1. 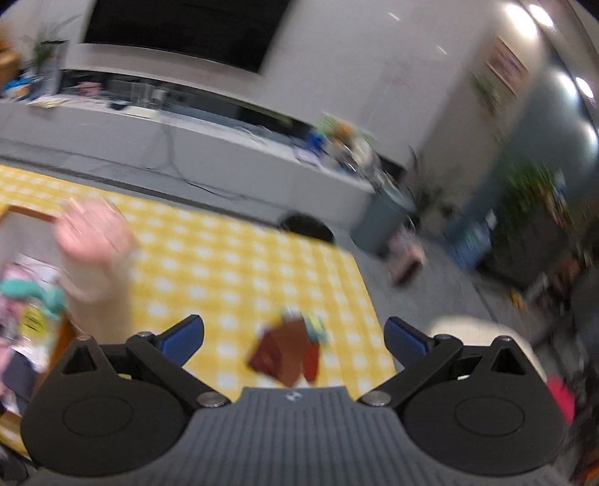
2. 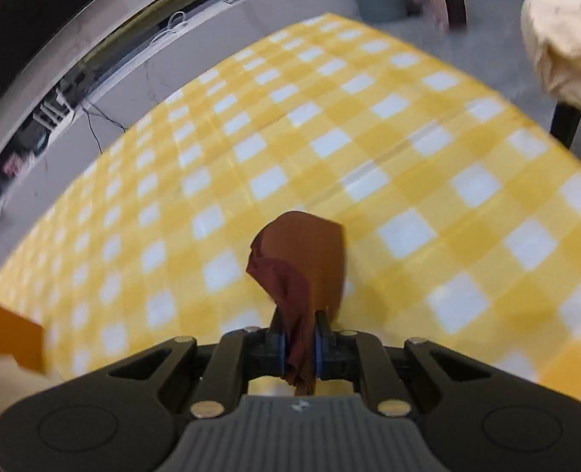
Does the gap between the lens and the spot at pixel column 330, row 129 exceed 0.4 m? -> no
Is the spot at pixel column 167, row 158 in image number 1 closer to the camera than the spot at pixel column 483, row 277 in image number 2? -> no
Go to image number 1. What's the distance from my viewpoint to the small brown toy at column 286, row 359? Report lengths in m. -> 0.44 m
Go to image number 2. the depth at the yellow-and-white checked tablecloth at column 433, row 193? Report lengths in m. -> 0.19 m
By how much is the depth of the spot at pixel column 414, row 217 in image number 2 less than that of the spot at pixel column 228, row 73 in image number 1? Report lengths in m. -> 1.14 m
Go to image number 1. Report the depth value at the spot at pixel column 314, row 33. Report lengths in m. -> 1.22 m
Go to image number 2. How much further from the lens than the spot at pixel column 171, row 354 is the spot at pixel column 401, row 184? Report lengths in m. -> 0.13 m
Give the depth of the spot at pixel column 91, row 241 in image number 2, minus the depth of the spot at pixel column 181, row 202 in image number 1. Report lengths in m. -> -0.99 m
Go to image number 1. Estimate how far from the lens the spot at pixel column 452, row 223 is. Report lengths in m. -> 2.21 m
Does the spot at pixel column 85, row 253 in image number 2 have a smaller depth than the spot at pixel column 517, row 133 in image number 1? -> yes
